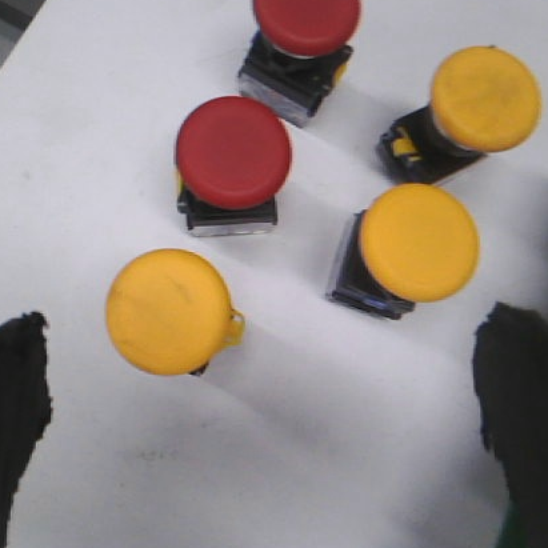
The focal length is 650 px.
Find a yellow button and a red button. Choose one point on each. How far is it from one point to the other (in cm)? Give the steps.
Yellow button: pixel (419, 243), depth ≈ 20.8 cm
Red button: pixel (232, 148), depth ≈ 21.1 cm
Difference in the image plane ≈ 6.7 cm
Depth difference = 21.1 - 20.8 = 0.3 cm
Straight-line distance = √(difference in the image plane² + depth difference²) = √(6.7² + 0.3²) = 6.7 cm
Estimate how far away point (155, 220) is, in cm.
27.9
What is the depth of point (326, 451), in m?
0.262
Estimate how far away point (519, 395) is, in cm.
9.8
